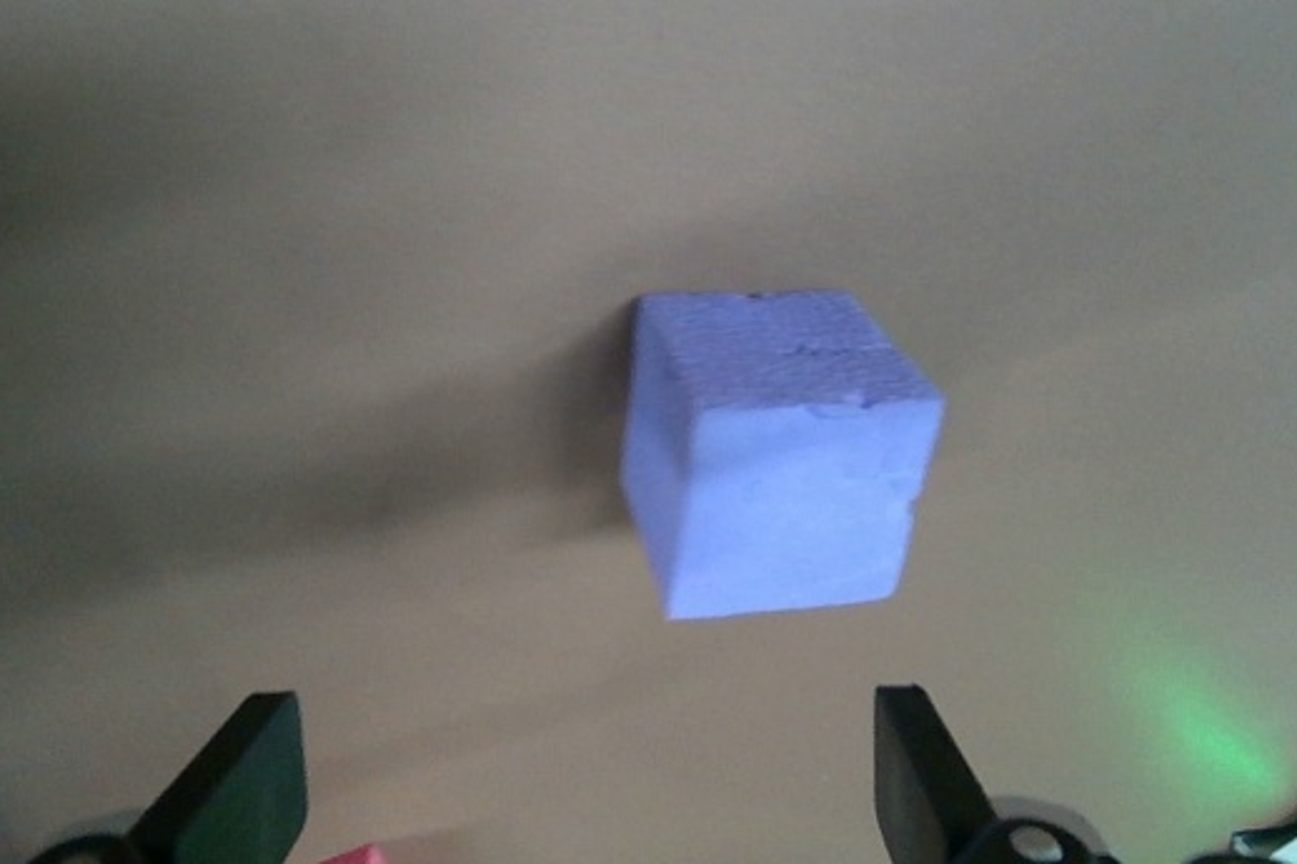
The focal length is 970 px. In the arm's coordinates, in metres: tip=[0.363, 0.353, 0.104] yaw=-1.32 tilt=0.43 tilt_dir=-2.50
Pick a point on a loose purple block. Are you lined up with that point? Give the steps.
Loose purple block: at (777, 457)
Going straight down, the gripper lands at: (540, 376)
Gap right in the picture ≈ 0.048 m
Gap up in the picture ≈ 0.006 m, after correcting for the viewing angle (in raw pixels, the point is below the landing spot)
Picture right, in the arm's axes = (cos(yaw), sin(yaw)) = (cos(-1.32), sin(-1.32)) = (0.248, -0.969)
Picture up, in the arm's axes = (-sin(yaw), cos(yaw)) = (0.969, 0.248)
Move = gap right × picture right + gap up × picture up = 0.048 × (0.248, -0.969) + 0.006 × (0.969, 0.248) = (0.018, -0.045) m
Target = tip + move = (0.363, 0.353) + (0.018, -0.045) = (0.381, 0.308) m
Length of the move = √(0.018² + (-0.045)²) = 0.048 m
Lined up (within 0.02 m)? 0.048 ≥ 0.02, so no
